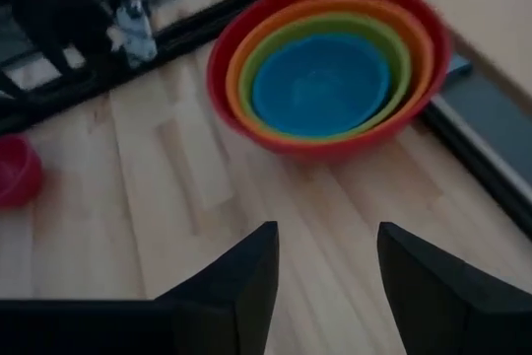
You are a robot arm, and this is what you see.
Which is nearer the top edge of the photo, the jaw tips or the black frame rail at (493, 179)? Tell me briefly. The black frame rail at (493, 179) is nearer the top of the photo than the jaw tips.
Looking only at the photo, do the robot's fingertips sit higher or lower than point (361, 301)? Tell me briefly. The robot's fingertips are higher in the photo.
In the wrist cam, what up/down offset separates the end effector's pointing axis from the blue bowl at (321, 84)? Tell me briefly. Approximately 26 mm up.
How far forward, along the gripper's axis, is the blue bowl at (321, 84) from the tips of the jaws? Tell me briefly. Around 317 mm forward.
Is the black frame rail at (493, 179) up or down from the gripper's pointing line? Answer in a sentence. Move down.
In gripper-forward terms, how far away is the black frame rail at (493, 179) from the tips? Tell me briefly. Approx. 214 mm.
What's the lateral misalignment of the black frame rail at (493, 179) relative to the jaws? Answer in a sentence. I'd say 193 mm right.
